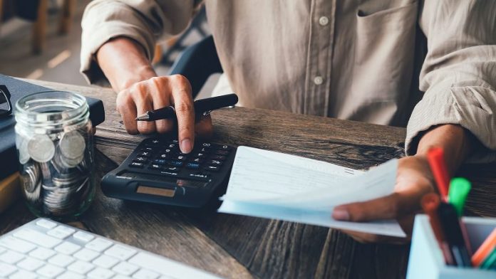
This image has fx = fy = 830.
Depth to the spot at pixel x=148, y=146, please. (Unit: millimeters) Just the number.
980
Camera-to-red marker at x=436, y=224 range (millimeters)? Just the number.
661
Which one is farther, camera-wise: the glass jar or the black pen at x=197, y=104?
black pen
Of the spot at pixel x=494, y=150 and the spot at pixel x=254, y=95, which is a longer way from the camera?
spot at pixel x=254, y=95
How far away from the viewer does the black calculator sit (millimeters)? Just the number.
909
